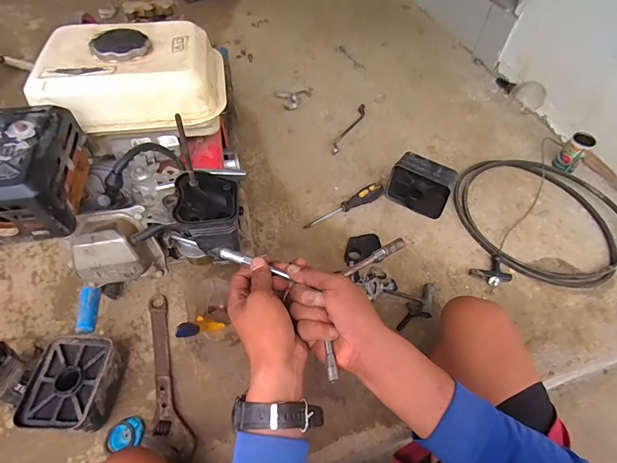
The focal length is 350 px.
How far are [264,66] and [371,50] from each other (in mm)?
364

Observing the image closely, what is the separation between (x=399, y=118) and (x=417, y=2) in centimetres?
82.3

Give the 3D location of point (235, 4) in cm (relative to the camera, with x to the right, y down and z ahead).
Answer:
(-28.3, -88.7, 144.3)

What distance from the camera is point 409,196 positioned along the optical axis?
2.583 ft

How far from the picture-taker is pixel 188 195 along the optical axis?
1.402 ft

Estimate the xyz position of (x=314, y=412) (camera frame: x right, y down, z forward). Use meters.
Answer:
(0.006, 0.178, 0.338)

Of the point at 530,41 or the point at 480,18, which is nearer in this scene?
the point at 530,41

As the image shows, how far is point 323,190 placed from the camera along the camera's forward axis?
84.7cm

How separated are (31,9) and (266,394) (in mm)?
1832

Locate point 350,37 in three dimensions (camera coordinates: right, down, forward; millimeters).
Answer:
(148, -672, 1265)

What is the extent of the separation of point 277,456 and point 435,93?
1.085 m

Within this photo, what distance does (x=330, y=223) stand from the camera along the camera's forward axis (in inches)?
30.95

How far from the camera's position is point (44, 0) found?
1.494m

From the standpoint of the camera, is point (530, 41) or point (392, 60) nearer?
point (530, 41)

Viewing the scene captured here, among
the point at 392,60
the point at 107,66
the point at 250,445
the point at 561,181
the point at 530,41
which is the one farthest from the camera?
the point at 392,60

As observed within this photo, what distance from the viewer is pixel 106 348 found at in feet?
1.802

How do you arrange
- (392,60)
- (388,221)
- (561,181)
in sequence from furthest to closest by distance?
(392,60)
(561,181)
(388,221)

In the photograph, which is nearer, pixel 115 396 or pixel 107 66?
pixel 107 66

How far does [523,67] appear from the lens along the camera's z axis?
3.495ft

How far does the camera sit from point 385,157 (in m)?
0.898

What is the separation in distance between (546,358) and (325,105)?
81.0 centimetres

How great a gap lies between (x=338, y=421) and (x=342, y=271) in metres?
0.270

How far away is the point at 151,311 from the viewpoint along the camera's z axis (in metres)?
0.654
